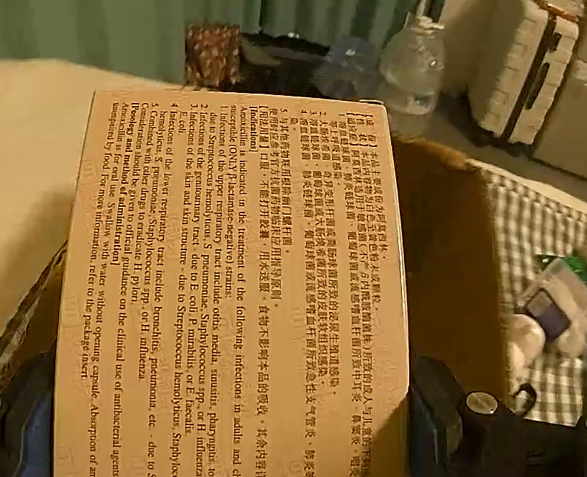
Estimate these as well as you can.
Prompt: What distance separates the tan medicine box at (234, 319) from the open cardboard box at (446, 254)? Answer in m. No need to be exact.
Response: 0.21 metres

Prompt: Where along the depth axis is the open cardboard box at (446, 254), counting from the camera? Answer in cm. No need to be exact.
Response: 28 centimetres

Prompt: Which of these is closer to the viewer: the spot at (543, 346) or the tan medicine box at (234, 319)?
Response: the tan medicine box at (234, 319)

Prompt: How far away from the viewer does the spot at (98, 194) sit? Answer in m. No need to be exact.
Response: 0.10 metres

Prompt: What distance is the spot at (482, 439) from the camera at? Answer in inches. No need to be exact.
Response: 3 inches

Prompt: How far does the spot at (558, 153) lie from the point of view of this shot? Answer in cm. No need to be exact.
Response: 160 centimetres

